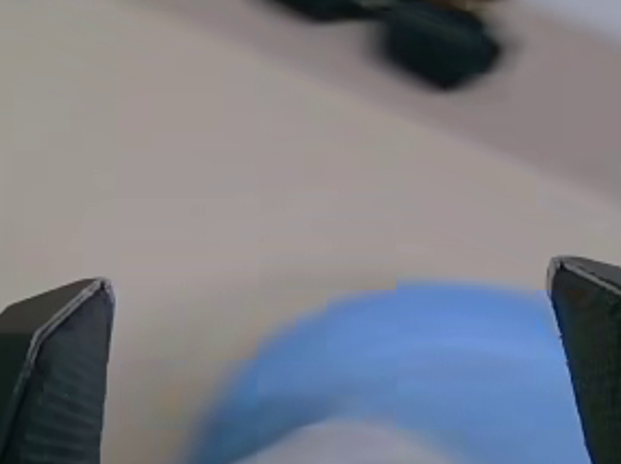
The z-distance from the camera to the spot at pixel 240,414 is 21.1 centimeters.
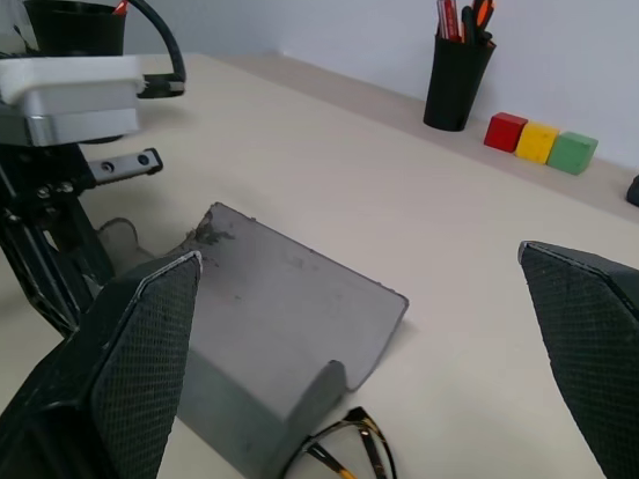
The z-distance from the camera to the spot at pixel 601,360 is 7.3 centimeters.
